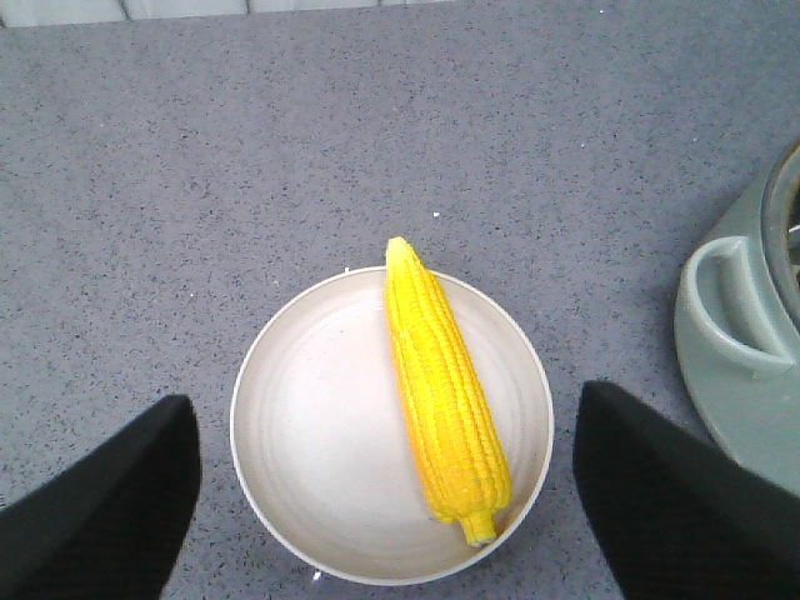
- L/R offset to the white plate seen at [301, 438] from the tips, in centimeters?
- 4.9 cm to the left
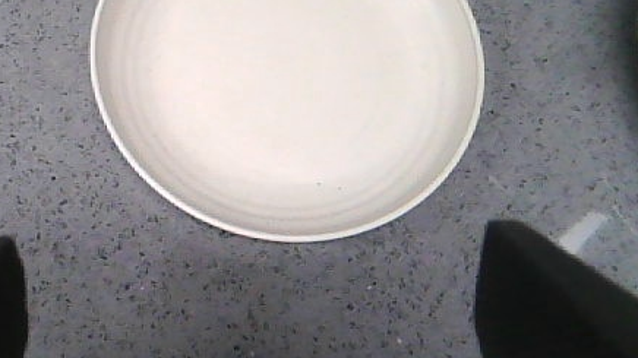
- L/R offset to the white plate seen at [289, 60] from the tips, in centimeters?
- 2.5 cm to the right
